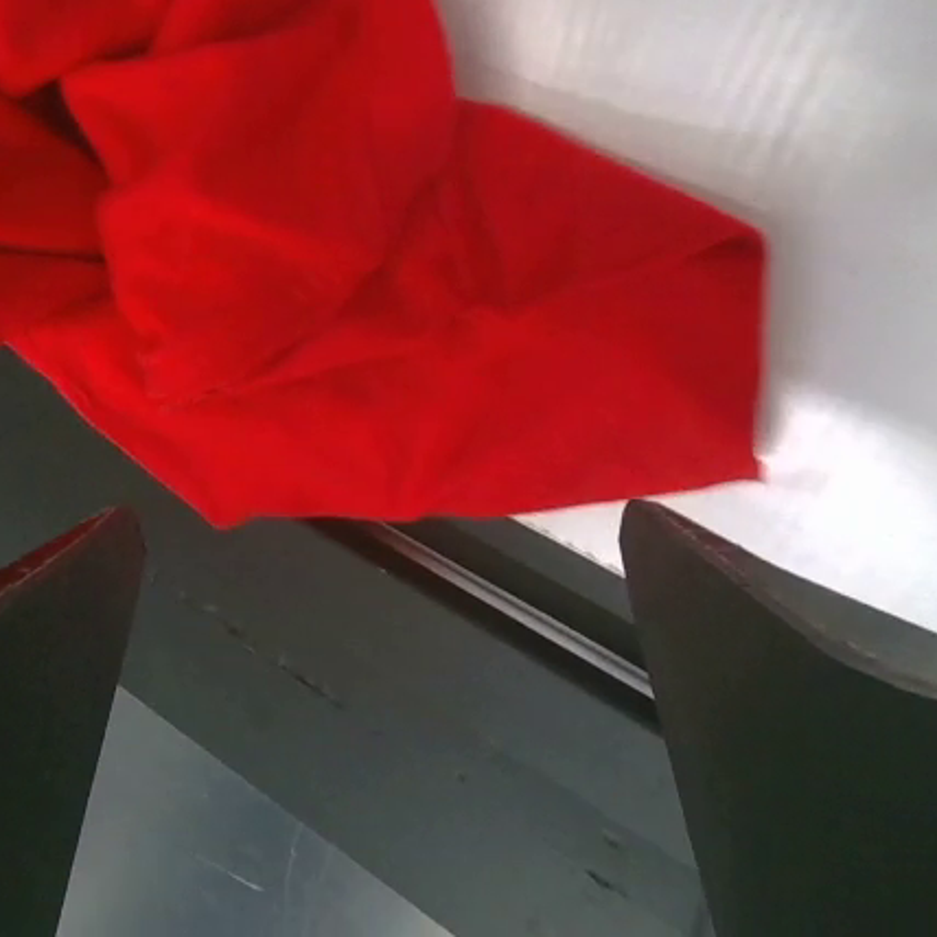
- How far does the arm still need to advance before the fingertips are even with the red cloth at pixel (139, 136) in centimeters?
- approximately 7.5 cm
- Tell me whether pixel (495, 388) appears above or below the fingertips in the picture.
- above
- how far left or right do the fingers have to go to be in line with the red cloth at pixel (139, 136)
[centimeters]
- left: 5.0 cm
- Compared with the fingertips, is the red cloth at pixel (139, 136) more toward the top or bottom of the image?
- top
